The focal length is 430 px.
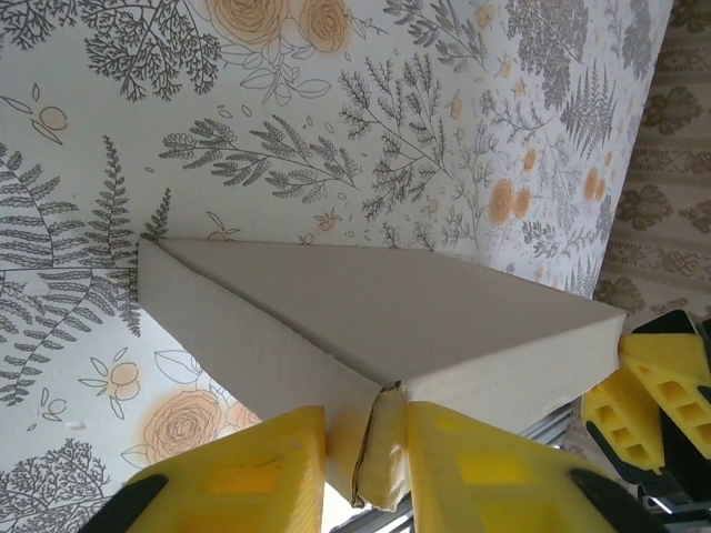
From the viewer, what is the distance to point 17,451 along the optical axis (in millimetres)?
157

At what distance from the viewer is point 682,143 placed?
0.607 meters

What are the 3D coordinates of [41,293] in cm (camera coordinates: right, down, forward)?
(-11.2, 0.9, 15.0)

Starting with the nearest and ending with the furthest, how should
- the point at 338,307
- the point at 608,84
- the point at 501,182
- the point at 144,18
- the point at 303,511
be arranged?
the point at 303,511
the point at 338,307
the point at 144,18
the point at 501,182
the point at 608,84

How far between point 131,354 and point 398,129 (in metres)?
0.185

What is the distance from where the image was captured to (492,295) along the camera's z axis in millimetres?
193

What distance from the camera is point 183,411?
20.1 centimetres

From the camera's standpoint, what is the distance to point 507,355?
0.125 metres

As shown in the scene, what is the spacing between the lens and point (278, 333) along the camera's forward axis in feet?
0.362

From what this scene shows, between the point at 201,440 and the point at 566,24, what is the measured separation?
16.83 inches

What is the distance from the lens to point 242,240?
202 mm

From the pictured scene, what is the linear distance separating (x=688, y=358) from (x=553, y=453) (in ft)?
0.621

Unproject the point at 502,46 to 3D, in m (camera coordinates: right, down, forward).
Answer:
(0.105, -0.162, 0.314)

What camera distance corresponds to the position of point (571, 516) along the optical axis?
0.179 ft

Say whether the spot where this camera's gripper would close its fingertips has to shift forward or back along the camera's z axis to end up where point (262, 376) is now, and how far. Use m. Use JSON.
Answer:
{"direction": "forward", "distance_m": 0.023}

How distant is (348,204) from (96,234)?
0.417 feet

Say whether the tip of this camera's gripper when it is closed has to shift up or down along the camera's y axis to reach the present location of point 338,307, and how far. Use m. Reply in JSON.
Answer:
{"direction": "up", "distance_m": 0.022}

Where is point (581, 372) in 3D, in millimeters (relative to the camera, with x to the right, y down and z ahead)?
(93, 44, 180)

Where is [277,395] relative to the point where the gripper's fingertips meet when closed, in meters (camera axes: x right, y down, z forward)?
(-0.023, -0.001, 0.019)

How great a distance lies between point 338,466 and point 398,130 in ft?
0.683

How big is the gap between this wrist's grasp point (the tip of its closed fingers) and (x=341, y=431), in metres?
0.006

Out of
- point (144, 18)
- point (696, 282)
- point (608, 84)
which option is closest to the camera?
point (144, 18)

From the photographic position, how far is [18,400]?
15.3 centimetres

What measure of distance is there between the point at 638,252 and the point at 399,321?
650mm

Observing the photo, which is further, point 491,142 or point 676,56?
point 676,56

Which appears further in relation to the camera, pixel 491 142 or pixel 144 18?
pixel 491 142

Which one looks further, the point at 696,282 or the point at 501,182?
the point at 696,282
